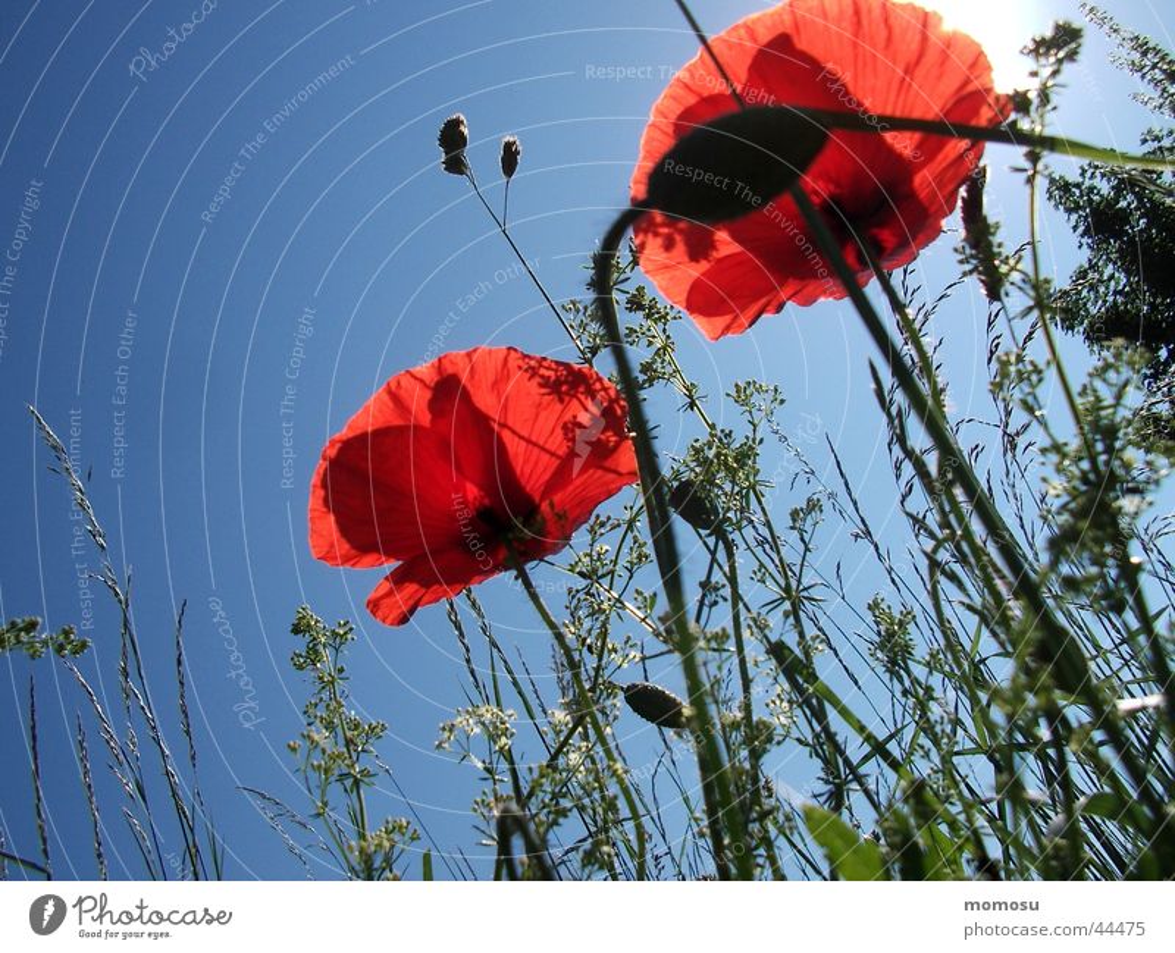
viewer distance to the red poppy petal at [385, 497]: 12.6 in.
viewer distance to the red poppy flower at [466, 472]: 12.7 in.
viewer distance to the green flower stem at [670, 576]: 10.1 in.
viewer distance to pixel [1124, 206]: 14.2 in.
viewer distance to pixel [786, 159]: 9.9 in.
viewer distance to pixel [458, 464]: 12.6 in.
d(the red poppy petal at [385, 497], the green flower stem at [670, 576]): 3.4 in.
